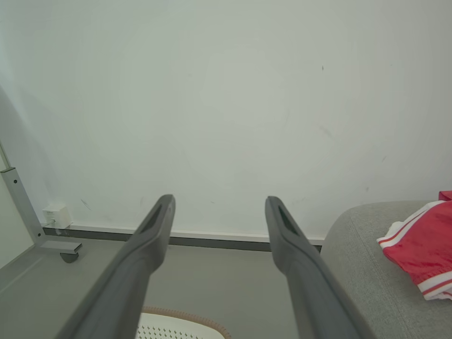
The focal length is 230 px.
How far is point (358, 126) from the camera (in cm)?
61.6
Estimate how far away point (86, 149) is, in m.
0.832
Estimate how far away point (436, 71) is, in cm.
52.6
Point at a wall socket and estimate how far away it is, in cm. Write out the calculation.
Pixel: (57, 215)
Edges: (52, 204), (62, 228)
Span in pixels = √((62 − 52)² + (228 − 204)²) = 26 px
Real span ≈ 11.1 cm
Depth = focal length × real span / span in pixels = 230 × 11.1 / 26 = 98.2 cm
